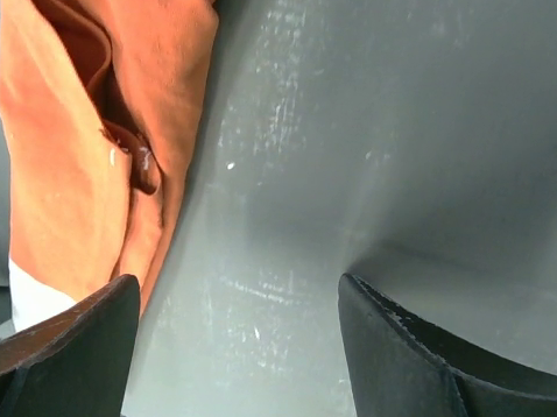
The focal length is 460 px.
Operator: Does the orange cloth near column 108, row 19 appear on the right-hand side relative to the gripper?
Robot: no
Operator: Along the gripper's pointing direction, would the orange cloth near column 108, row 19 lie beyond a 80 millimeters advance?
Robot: no
